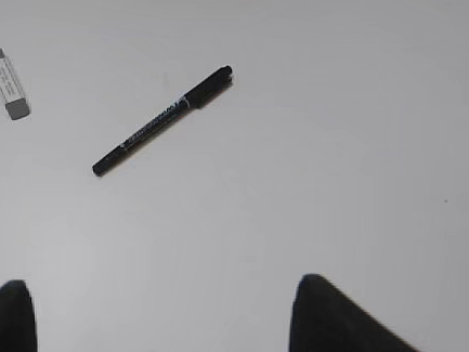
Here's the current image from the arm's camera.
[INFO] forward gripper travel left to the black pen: 11 inches
